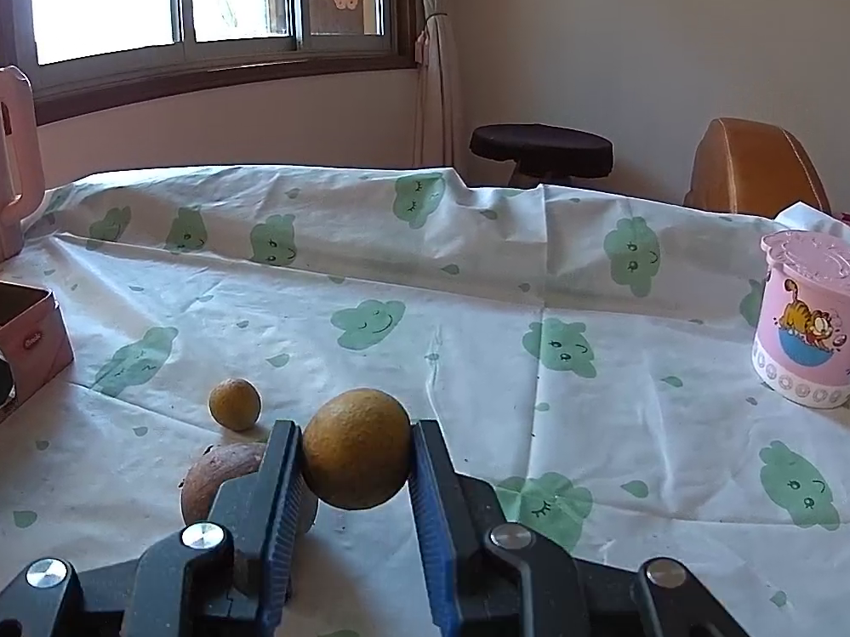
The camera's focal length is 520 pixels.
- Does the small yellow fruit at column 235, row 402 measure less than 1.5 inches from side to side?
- yes
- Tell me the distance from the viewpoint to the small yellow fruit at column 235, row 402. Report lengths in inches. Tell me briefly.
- Roughly 9.6 inches.
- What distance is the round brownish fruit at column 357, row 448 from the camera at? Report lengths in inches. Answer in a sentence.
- It's about 4.2 inches away.
